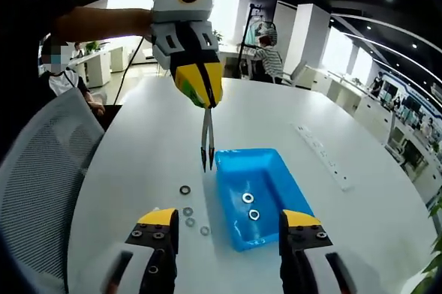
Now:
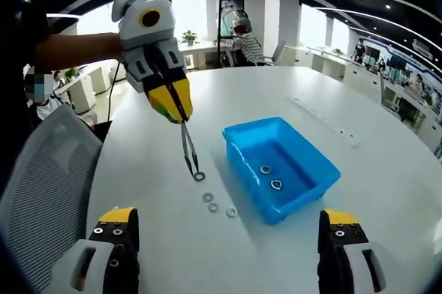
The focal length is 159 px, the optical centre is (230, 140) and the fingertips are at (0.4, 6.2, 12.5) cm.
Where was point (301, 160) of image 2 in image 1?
[284, 197]
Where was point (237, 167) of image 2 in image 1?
[221, 190]
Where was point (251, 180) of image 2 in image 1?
[228, 208]
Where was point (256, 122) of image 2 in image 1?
[249, 150]
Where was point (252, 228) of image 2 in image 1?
[220, 249]
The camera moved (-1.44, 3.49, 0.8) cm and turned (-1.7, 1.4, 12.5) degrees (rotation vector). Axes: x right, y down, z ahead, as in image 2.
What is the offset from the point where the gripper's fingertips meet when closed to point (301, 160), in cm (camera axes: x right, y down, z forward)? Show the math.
Same point in image 1: (284, 197)
Lens distortion: too large to triangulate
Estimated depth ≈ 25.5 cm
Right of the camera ≈ 12.2 cm
Down from the camera ≈ 3.5 cm
Offset = (right, down, depth) − fingertips = (12.2, 3.5, 25.5) − (0.4, 6.2, 12.5) = (11.8, -2.7, 13.0) cm
Would closing now pinch that exact spot? no
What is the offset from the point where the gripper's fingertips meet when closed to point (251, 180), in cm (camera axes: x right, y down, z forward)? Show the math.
Same point in image 1: (228, 208)
Lens distortion: too large to triangulate
Estimated depth ≈ 20.3 cm
Right of the camera = (x − centre x) × depth ÷ focal length = (251 − 230) × 20.3 ÷ 159 = 2.7 cm
Down from the camera = (y − centre y) × depth ÷ focal length = (180 − 140) × 20.3 ÷ 159 = 5.1 cm
Offset = (right, down, depth) − fingertips = (2.7, 5.1, 20.3) − (0.4, 6.2, 12.5) = (2.3, -1.1, 7.8) cm
Would closing now pinch that exact spot? no
